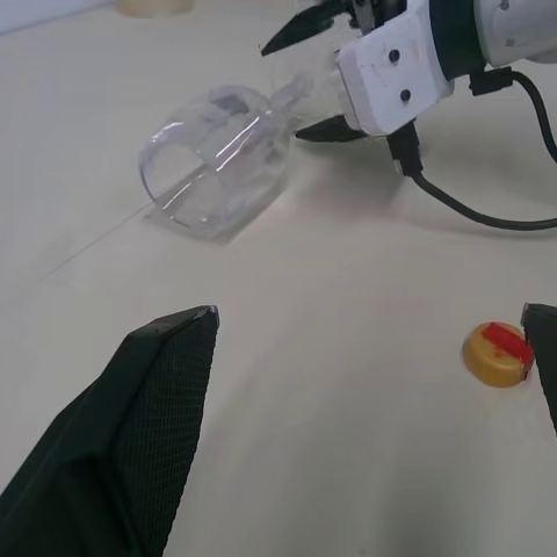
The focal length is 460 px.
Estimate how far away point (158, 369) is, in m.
0.070
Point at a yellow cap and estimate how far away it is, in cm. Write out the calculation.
Position in the image: (498, 356)
Edge pixels: (497, 323), (497, 386)
Apparent span = 386 − 323 = 63 px
Real span ≈ 3.0 cm
Depth = focal length × real span / apparent span = 460 × 3.0 / 63 = 21.9 cm
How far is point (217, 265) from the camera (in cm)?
27.4
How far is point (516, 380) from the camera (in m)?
0.211
